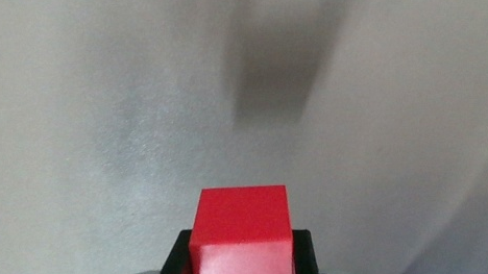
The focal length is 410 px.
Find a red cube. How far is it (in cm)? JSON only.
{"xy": [242, 231], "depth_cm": 14.0}
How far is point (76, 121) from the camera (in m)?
0.206
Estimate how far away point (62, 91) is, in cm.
19.8
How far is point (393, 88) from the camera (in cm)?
21.8
